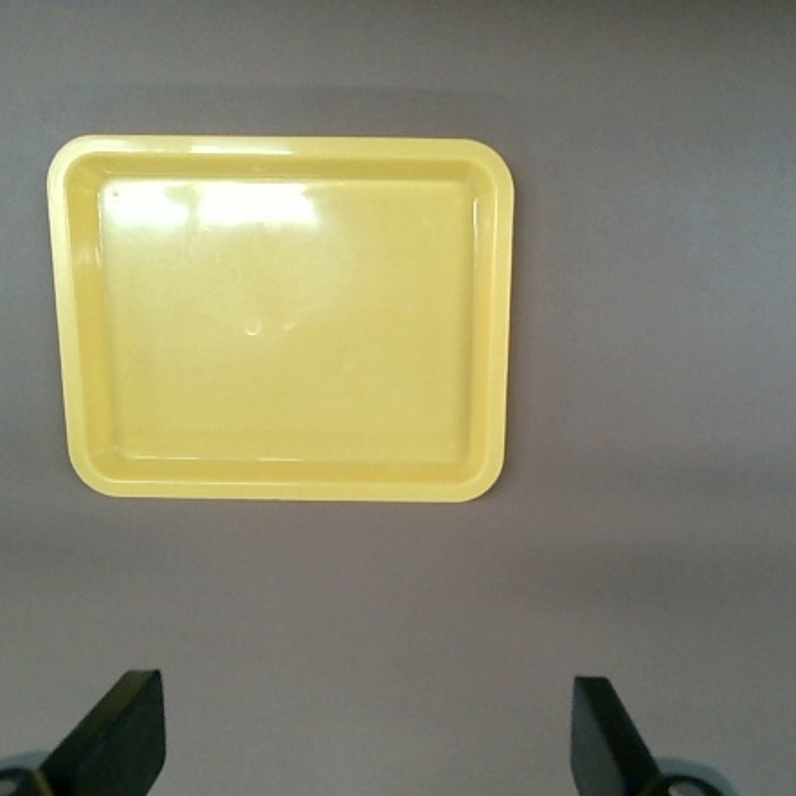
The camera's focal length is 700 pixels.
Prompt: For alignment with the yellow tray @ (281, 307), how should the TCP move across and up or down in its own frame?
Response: 93 mm left / 114 mm up

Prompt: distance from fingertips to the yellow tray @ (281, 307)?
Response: 419 mm

